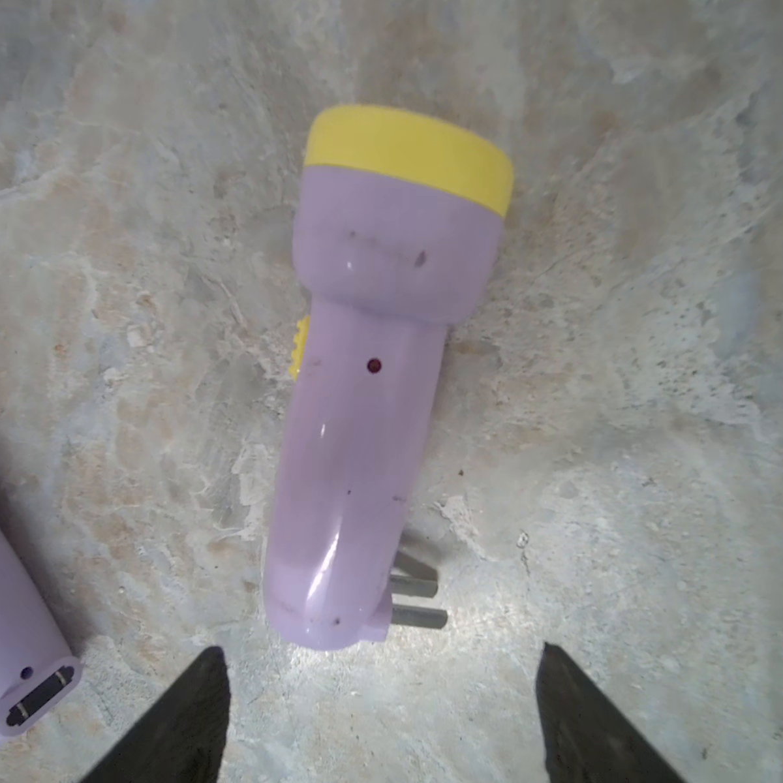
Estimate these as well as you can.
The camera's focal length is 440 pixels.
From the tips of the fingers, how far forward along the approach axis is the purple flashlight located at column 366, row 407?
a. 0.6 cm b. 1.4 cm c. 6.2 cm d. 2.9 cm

d

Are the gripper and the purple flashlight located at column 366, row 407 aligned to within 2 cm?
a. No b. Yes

a

